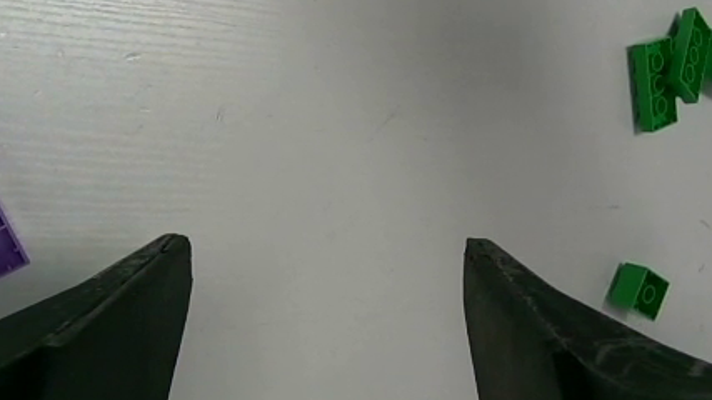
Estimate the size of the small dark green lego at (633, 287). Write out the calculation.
Real span ≈ 3.9 cm
Endpoints: (614, 280), (663, 298)
Apparent span = √((663 − 614)² + (298 − 280)²) = 52 px
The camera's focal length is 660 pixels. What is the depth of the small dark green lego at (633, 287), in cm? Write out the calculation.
Distance = focal length × real span / apparent span = 660 × 3.9 / 52 = 49.5 cm
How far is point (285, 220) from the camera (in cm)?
34.7
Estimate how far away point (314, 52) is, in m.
0.344
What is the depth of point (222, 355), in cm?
33.9
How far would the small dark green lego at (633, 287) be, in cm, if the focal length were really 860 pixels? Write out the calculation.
Distance = focal length × real span / apparent span = 860 × 3.9 / 52 = 64.5 cm
